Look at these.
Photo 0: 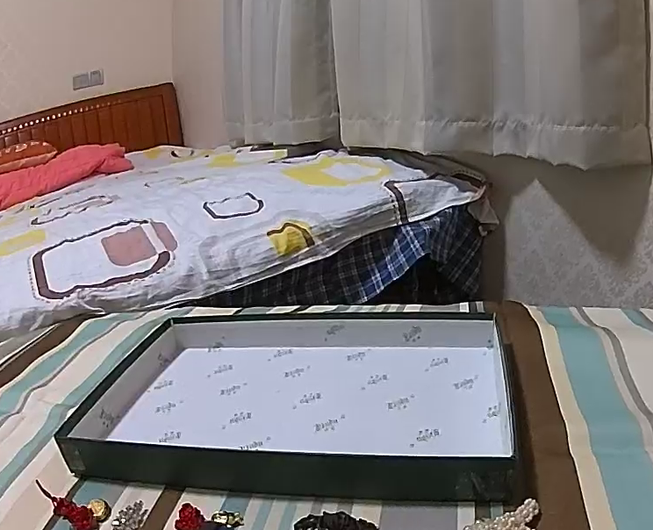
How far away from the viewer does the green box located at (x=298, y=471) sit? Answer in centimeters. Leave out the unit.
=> 30.8
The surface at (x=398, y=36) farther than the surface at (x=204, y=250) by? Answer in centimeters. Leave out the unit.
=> 20.8
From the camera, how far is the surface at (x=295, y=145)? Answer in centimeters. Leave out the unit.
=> 164.6
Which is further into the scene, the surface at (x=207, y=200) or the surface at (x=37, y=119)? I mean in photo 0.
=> surface at (x=37, y=119)
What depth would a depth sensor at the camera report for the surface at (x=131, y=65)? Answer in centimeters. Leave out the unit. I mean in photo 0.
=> 270.4
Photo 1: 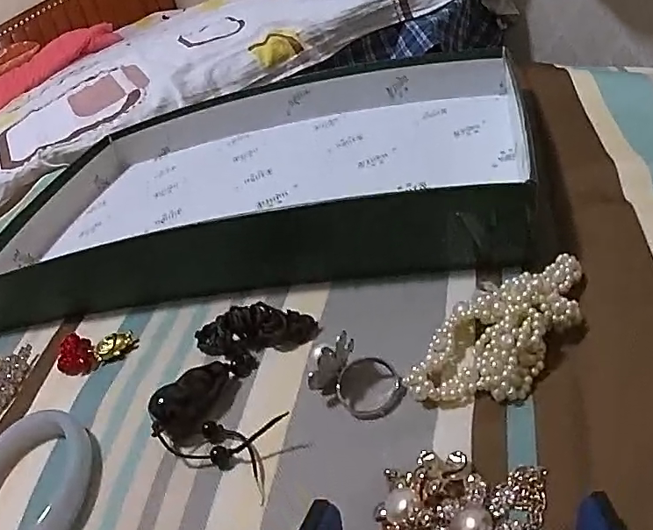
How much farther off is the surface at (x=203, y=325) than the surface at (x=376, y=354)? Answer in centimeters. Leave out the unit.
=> 4.4
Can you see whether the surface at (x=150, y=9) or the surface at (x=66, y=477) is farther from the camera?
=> surface at (x=150, y=9)
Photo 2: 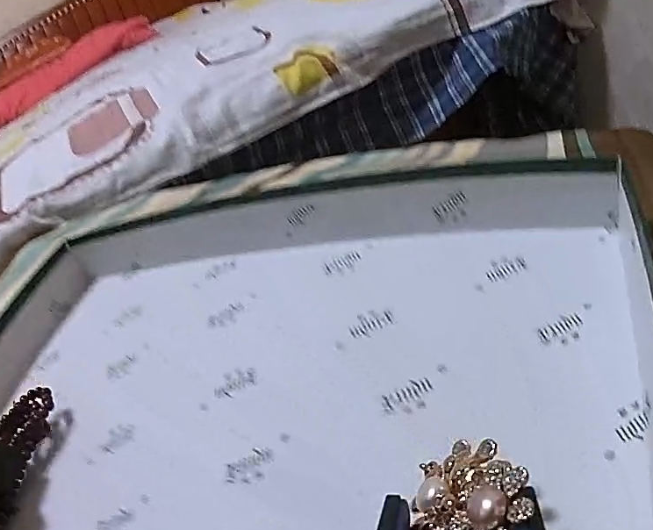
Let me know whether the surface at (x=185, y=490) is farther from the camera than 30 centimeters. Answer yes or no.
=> no
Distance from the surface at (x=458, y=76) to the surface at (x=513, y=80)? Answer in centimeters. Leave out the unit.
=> 10.6
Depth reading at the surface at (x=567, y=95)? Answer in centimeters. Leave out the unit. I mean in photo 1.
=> 31.6
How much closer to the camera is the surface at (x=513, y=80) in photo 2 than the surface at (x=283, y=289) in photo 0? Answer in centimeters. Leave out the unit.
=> 21.0
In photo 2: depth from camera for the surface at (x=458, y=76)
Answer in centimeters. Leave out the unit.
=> 71.6
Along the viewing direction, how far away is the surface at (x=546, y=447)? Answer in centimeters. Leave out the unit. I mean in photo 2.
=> 14.1
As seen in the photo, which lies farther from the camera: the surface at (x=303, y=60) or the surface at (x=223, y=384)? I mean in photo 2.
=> surface at (x=303, y=60)
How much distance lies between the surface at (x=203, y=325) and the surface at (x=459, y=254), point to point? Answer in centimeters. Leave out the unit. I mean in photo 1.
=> 10.6
